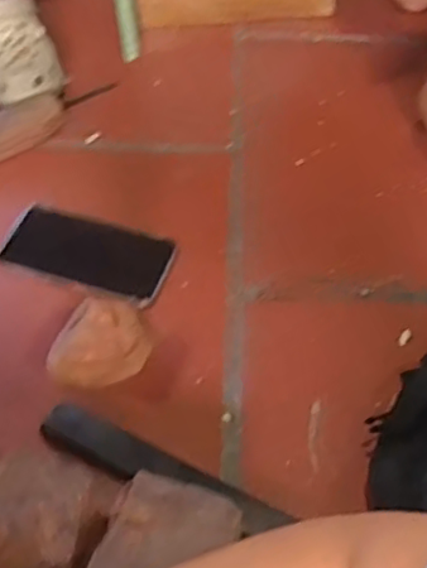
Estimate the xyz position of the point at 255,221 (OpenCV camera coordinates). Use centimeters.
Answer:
(5.4, -7.8, 91.9)

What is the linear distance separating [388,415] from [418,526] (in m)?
0.414

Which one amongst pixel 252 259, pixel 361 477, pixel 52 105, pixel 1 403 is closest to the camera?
pixel 361 477

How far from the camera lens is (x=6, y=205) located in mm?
904

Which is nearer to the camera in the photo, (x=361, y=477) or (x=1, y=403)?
(x=361, y=477)

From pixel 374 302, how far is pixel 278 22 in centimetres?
52.6

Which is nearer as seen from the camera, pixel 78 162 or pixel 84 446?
pixel 84 446

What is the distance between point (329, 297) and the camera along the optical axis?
849 mm

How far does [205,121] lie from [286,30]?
9.14 inches

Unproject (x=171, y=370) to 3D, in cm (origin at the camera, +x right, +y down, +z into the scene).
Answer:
(-4.6, 9.4, 79.4)

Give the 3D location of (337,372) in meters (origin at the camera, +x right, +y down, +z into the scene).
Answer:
(0.136, 0.097, 0.788)

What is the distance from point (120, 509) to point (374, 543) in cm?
36.7

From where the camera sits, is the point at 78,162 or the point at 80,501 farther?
the point at 78,162

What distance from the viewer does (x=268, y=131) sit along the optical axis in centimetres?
101.9

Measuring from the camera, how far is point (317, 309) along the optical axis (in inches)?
32.93

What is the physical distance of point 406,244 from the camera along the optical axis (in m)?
0.892

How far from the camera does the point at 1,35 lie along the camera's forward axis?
3.306 ft

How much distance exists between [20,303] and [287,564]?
0.610m

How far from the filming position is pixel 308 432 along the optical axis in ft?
2.450

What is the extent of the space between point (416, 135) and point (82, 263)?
1.828ft

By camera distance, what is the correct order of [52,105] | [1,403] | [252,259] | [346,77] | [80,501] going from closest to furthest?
[80,501] < [1,403] < [252,259] < [52,105] < [346,77]

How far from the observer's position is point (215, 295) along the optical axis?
84.6 cm

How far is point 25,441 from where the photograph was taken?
0.753 m
